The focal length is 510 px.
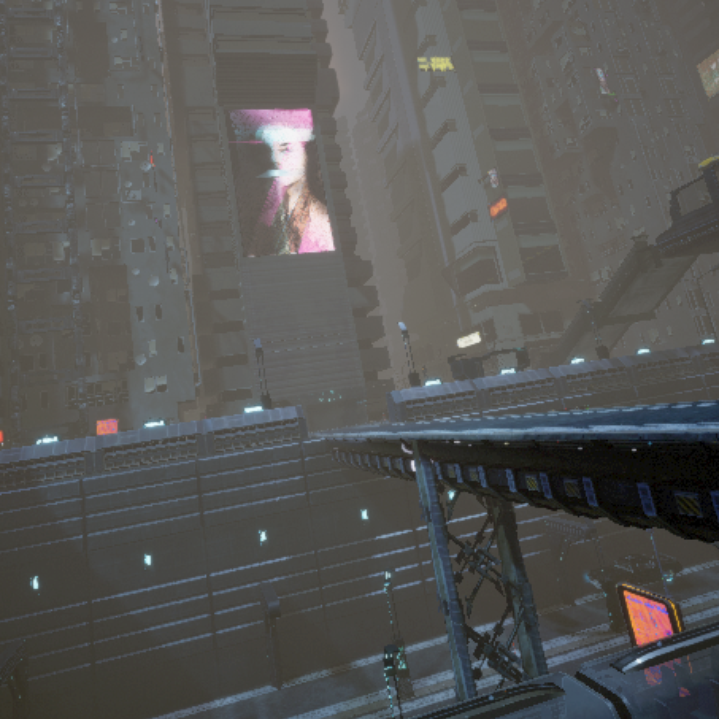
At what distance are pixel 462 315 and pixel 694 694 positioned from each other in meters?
49.6

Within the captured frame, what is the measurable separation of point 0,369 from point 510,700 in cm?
3855

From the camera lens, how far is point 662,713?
15.6m

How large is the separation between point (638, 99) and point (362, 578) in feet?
211

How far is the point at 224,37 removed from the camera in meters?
41.4

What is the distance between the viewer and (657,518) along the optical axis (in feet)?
30.7

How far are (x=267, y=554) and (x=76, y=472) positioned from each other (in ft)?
37.3

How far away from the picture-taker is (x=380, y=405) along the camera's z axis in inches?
1872

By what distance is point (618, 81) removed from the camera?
62390 millimetres

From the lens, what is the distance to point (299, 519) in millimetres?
29857

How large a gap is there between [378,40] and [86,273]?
199 ft

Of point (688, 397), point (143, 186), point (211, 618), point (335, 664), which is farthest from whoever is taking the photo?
point (143, 186)

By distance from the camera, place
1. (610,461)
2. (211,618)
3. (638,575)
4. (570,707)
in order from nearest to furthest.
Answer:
(610,461) → (570,707) → (211,618) → (638,575)

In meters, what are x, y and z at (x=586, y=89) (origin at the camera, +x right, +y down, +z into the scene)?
(27.70, -33.44, 62.54)

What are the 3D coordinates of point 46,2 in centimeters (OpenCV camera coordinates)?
(-2888, -3301, 4140)

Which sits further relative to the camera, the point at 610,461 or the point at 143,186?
the point at 143,186

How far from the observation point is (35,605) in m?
25.3

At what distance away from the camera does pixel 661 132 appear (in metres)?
64.7

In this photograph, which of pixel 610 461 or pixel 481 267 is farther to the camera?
pixel 481 267

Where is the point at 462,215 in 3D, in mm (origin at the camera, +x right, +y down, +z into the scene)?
(12110, -17498, 60779)

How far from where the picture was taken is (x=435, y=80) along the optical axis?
203 ft

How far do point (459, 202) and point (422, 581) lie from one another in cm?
4392
